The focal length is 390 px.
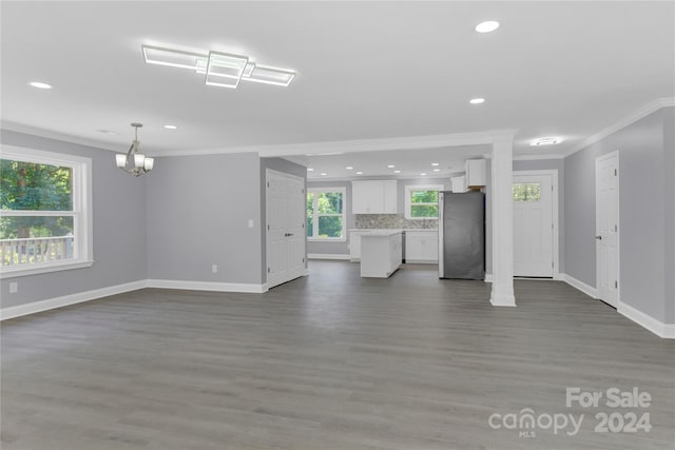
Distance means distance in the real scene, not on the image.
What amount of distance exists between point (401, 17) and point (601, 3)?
42.8 inches

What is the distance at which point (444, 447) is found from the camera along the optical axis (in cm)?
203

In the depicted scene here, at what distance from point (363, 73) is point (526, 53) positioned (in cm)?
121

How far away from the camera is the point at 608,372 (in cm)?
298

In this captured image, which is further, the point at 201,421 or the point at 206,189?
the point at 206,189

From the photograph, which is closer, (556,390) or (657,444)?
(657,444)

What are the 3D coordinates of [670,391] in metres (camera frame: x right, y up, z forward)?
(2.29, -1.15, 2.66)

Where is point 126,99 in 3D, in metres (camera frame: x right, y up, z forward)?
(-2.09, 1.24, 3.81)

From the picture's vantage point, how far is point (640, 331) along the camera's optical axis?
4.05 metres

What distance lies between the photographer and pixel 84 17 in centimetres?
227

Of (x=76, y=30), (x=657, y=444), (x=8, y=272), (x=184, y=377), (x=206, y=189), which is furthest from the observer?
(x=206, y=189)

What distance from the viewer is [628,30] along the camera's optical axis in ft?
7.95

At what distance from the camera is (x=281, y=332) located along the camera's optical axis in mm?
4105

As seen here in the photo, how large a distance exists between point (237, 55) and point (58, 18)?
41.5 inches

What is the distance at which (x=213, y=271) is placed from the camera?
6602mm

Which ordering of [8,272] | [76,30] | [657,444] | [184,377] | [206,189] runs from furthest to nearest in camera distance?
[206,189]
[8,272]
[184,377]
[76,30]
[657,444]

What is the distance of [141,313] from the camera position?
4922 mm

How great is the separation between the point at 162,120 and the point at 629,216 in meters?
5.66

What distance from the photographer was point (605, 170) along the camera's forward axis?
5.25 m

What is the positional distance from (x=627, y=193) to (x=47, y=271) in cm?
742

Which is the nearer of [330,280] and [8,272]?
[8,272]

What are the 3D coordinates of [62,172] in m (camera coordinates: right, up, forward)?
(-3.93, 0.75, 5.53)

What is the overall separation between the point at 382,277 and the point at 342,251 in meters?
3.66
